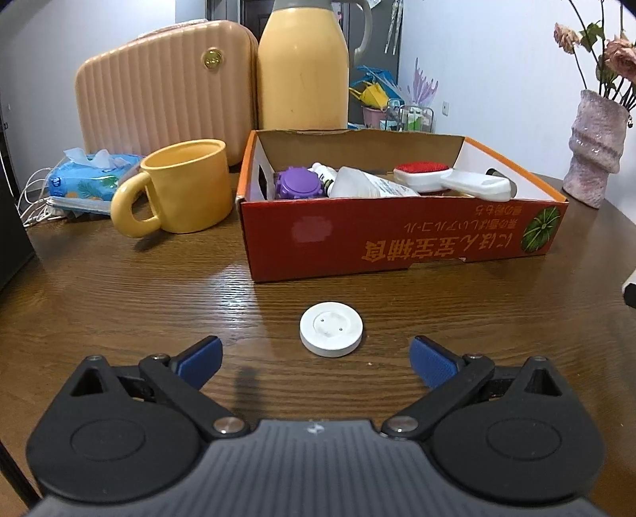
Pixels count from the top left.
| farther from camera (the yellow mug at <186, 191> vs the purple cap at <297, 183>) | The purple cap |
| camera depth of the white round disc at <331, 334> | 18.4 centimeters |
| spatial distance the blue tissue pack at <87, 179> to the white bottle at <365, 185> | 34.5 centimeters |
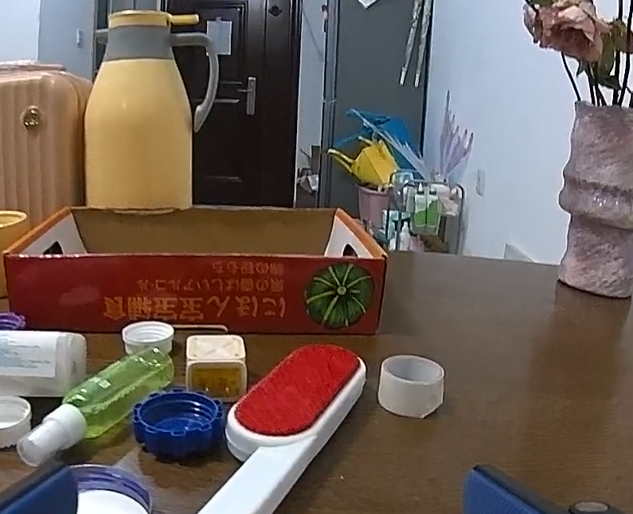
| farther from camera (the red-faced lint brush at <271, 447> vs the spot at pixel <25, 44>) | The spot at pixel <25, 44> |
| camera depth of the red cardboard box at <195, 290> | 48.8 centimeters |
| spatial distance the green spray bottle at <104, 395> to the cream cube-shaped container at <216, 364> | 7.8 centimeters |
